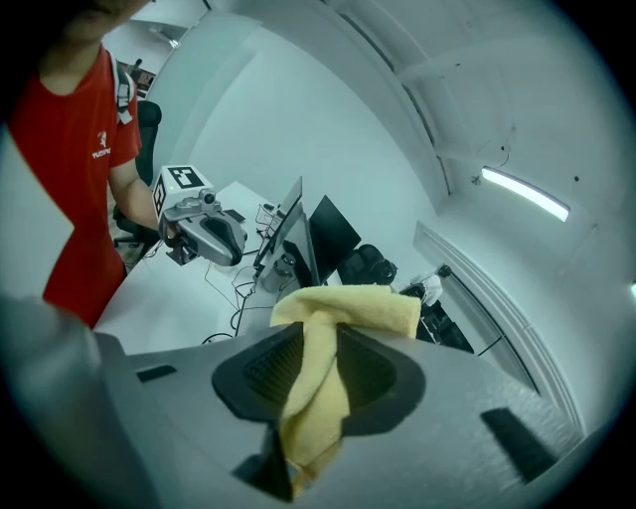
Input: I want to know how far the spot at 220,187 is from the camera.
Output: Approximately 186 cm
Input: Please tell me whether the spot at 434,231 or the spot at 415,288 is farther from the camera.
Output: The spot at 434,231
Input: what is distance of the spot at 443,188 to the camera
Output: Approximately 275 cm
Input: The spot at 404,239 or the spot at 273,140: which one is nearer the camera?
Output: The spot at 273,140
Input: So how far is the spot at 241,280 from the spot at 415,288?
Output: Approximately 215 cm
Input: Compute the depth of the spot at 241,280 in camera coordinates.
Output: Approximately 64 cm
